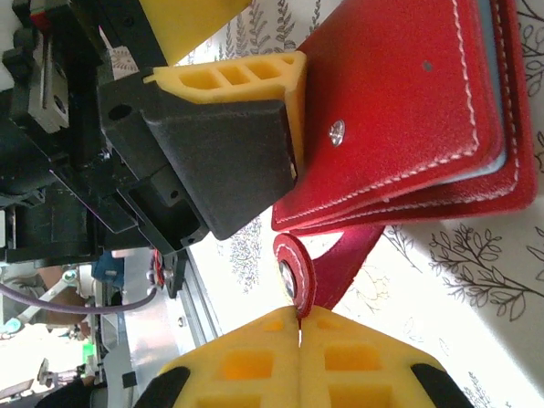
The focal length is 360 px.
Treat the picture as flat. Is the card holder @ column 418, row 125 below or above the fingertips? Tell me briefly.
The card holder @ column 418, row 125 appears above the fingertips in the picture.
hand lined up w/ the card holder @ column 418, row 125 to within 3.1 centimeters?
nope
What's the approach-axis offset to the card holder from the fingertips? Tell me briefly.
1.0 centimeters.
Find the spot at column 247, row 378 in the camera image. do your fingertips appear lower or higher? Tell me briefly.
The fingertips are higher in the camera image.
